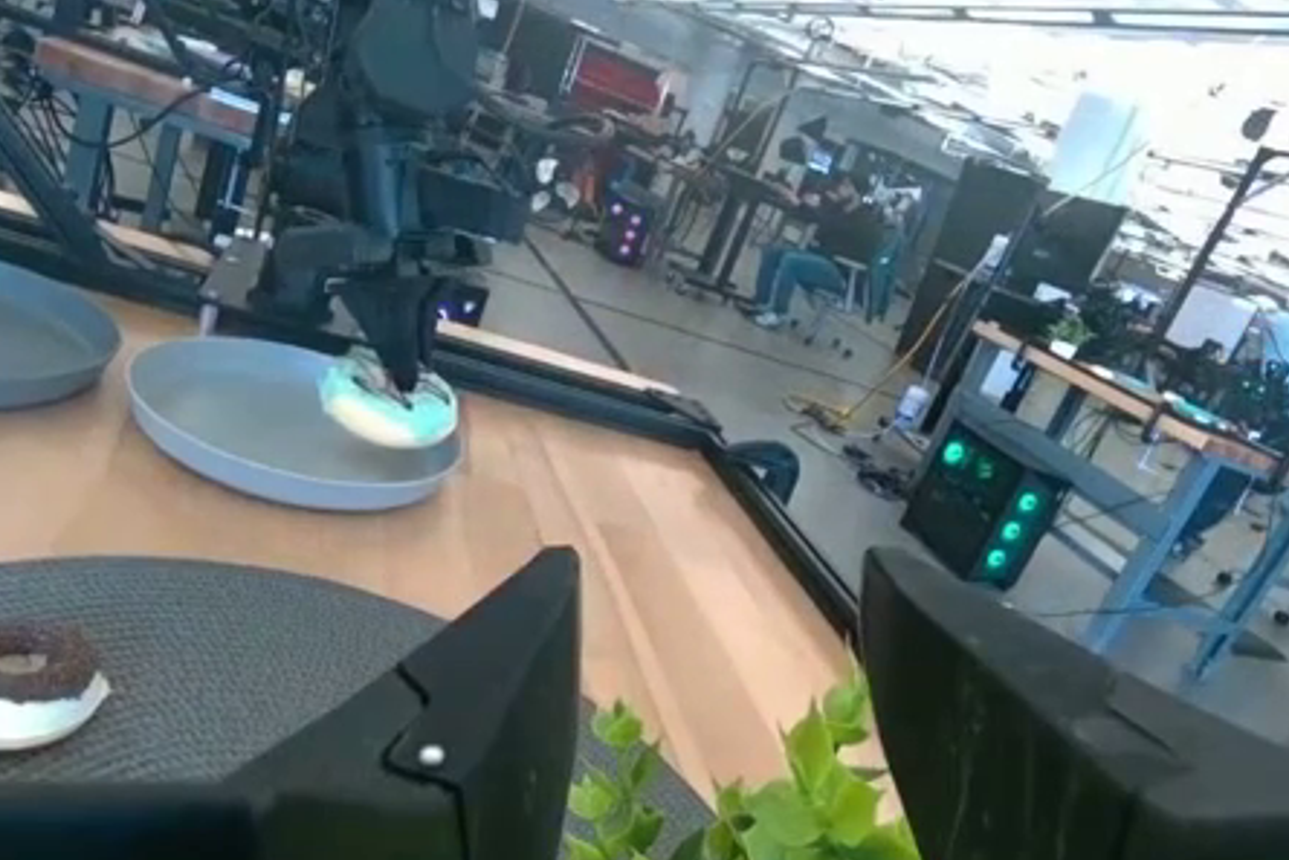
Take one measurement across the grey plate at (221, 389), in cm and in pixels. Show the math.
Actual size ≈ 18.2 cm
Edges: (128, 385), (454, 466)
Apparent size = sqrt((454 - 128)^2 + (466 - 385)^2) = 336 px
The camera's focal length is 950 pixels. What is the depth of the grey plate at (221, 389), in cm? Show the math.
Distance = focal length * actual size / apparent size = 950 * 18.2 / 336 = 51.5 cm
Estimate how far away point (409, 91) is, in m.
0.508
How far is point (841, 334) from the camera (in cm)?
470.4
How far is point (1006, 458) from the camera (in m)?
3.369
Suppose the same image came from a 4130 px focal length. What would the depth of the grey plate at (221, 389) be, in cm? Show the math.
Distance = focal length * actual size / apparent size = 4130 * 18.2 / 336 = 223.7 cm
